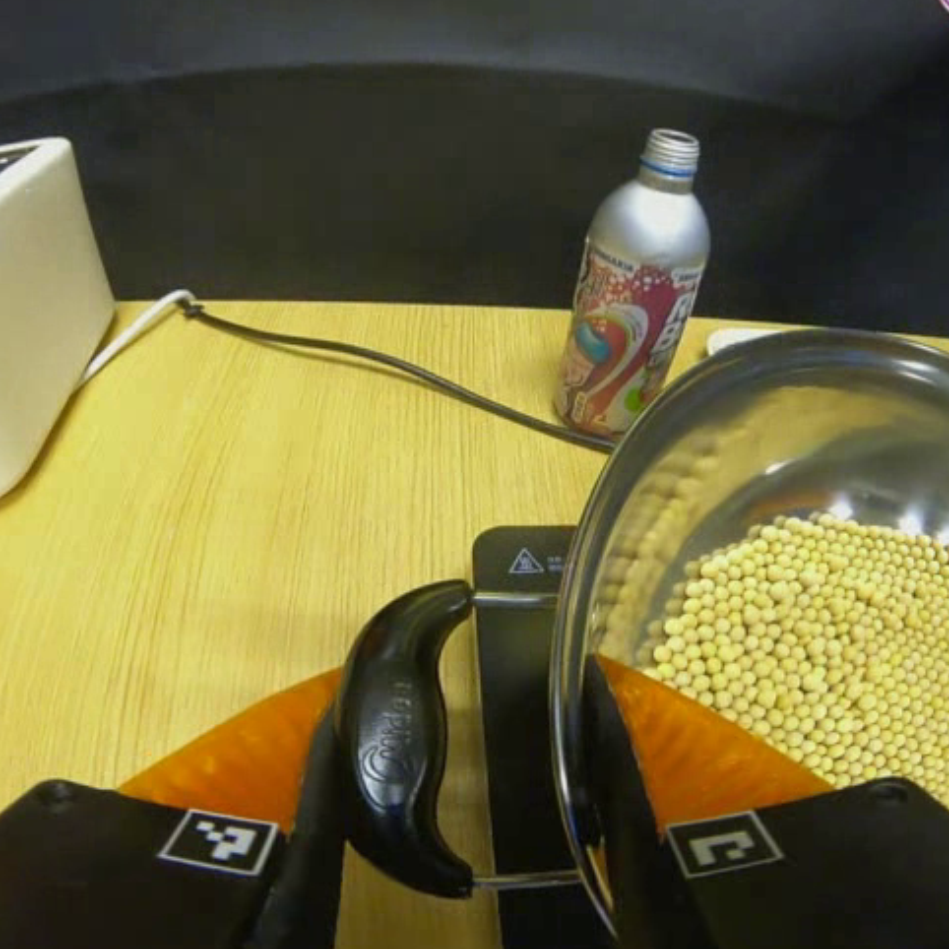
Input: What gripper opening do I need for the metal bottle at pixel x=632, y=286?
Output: Somewhere near 5.7 centimeters.
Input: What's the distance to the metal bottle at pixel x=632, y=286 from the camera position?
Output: 27.5 centimeters, roughly.
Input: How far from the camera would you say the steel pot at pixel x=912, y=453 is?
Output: Its depth is about 21.3 centimeters.
